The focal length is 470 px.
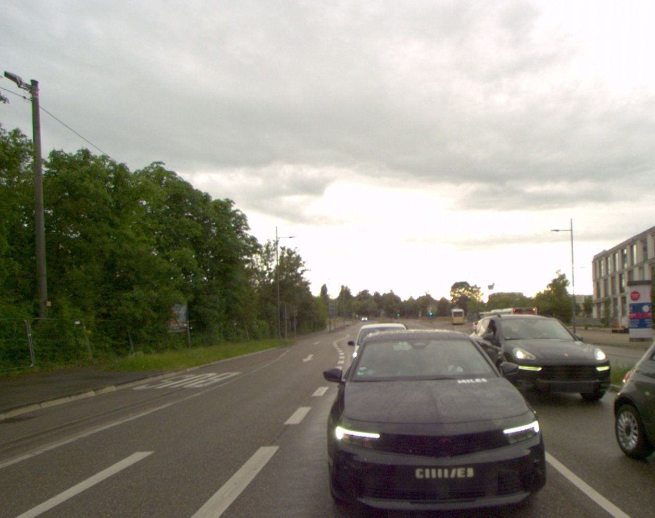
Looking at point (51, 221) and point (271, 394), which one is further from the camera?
point (51, 221)

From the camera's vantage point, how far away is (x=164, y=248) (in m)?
34.6

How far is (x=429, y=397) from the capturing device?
4087mm

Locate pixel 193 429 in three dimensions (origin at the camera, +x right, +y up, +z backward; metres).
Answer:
(-2.25, -2.96, -8.14)

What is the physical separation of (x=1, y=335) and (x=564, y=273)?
147 feet

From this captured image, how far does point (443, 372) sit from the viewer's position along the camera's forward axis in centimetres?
517

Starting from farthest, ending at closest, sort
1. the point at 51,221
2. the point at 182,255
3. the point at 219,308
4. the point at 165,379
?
the point at 219,308, the point at 182,255, the point at 51,221, the point at 165,379

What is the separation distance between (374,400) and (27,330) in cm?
1845

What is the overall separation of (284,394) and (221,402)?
1572 mm

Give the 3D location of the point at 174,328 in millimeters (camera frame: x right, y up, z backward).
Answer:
(-8925, -4399, -29574)

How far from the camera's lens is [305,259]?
68492 millimetres

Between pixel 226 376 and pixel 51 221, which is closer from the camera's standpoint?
pixel 226 376

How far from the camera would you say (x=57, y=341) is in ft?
67.7

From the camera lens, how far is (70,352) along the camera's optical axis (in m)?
21.2

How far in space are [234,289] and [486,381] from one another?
3877cm

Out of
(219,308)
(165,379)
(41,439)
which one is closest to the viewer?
(41,439)

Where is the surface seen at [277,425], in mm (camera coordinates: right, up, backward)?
(-806, -2851, -7899)

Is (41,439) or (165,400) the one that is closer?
(41,439)

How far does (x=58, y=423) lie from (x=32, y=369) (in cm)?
1017

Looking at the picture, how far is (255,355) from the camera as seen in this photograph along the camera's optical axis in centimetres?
2808

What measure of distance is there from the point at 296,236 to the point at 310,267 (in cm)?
2435

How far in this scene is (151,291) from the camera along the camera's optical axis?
2629 centimetres

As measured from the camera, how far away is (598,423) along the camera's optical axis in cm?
682
